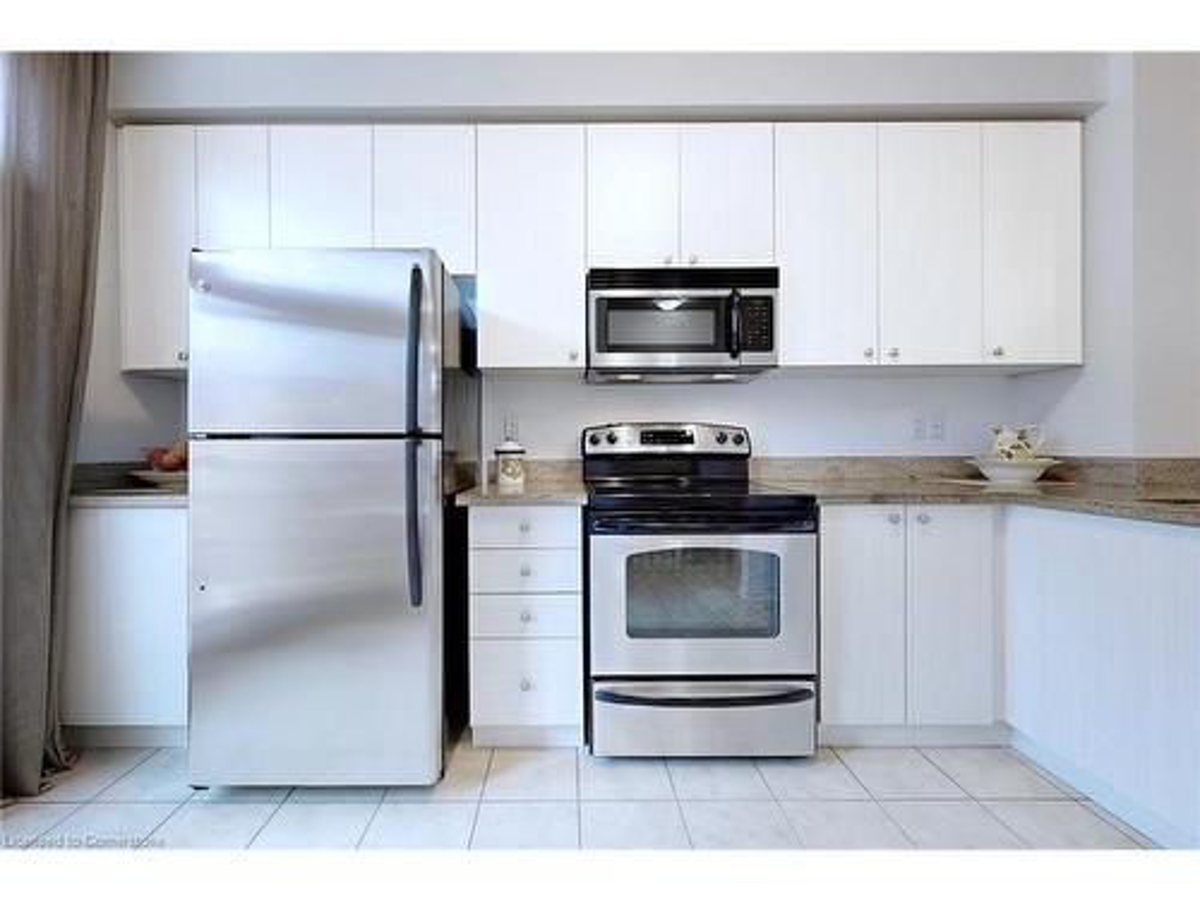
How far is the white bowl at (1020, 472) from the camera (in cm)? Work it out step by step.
Endpoints: (969, 461), (1060, 462)
True size: about 34.5 cm
Size in pixels = sqrt((1060 - 969)^2 + (462 - 461)^2) = 91 px
Focal length: about 680 px
Depth = focal length * true size / size in pixels = 680 * 34.5 / 91 = 257.8 cm
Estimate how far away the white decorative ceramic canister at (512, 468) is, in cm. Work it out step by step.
Endpoints: (510, 437), (510, 493)
True size: about 22.0 cm
Size in pixels = 493 - 437 = 56 px
Depth = focal length * true size / size in pixels = 680 * 22.0 / 56 = 267.1 cm
